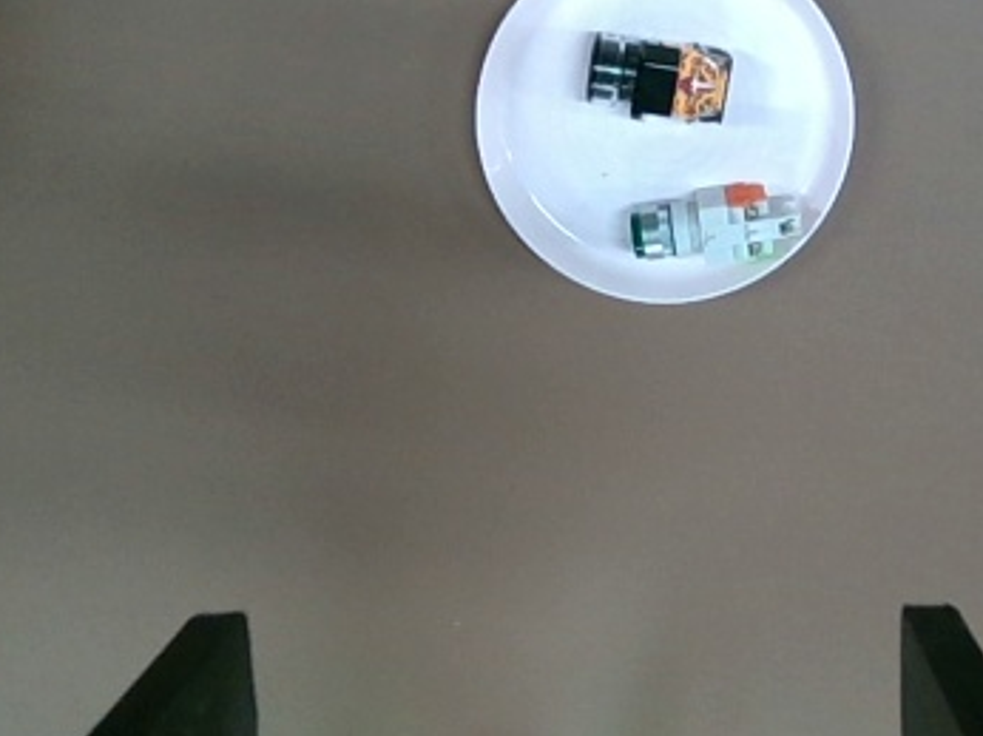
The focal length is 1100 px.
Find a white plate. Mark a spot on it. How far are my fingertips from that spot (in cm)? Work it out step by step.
Where the fingertips would meet: at (576, 629), depth ~ 16.4 cm
White plate: at (569, 166), depth ~ 55.6 cm
Forward = object depth - fingertip depth = 55.6 - 16.4 = 39.2 cm
Right of the fingertips ~ -2.9 cm
Down from the fingertips ~ -9.1 cm
Distance = sqrt(forward**2 + right**2 + down**2) = sqrt(39.2**2 + (-2.9)**2 + (-9.1)**2) = 40.3 cm
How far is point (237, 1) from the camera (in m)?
0.540
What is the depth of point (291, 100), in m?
0.554
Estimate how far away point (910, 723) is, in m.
0.142
